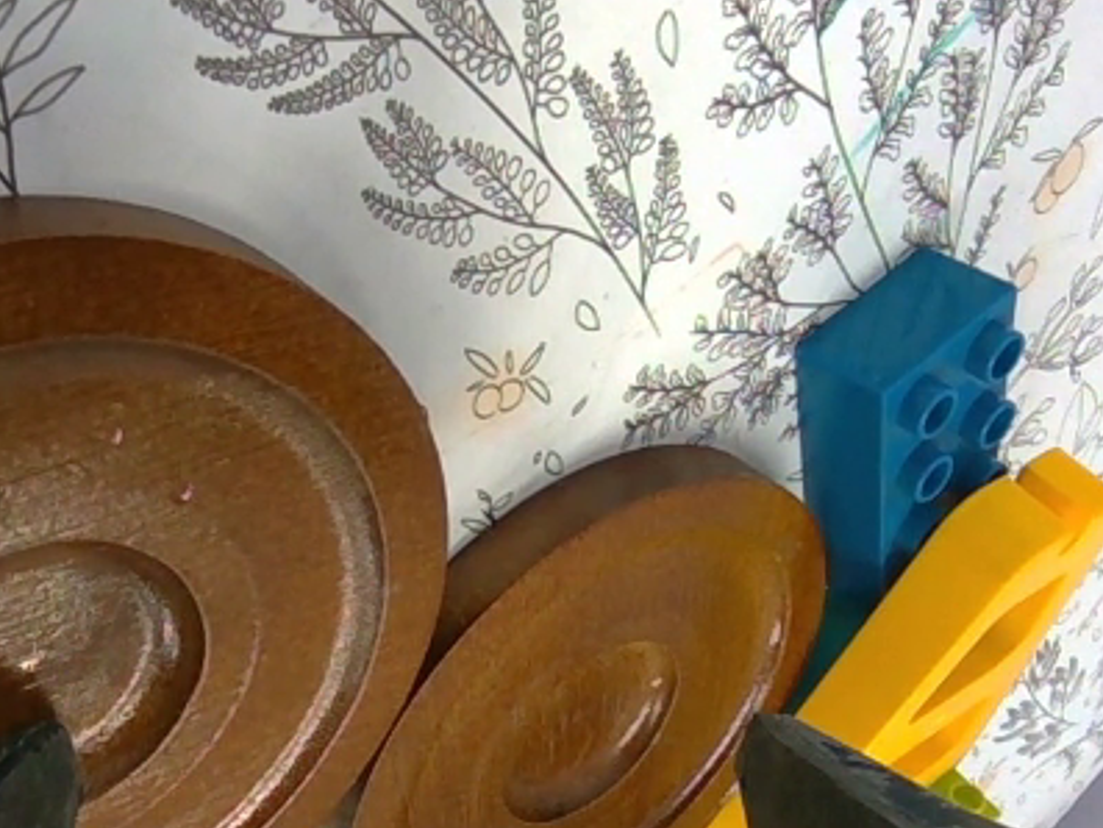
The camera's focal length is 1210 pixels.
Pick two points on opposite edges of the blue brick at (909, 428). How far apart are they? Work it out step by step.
Physical size: about 5.4 cm
Edge pixels: (909, 257), (909, 559)
Apparent size = 559 - 257 = 302 px
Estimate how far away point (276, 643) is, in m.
0.155
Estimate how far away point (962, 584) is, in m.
0.210
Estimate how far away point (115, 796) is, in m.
0.156
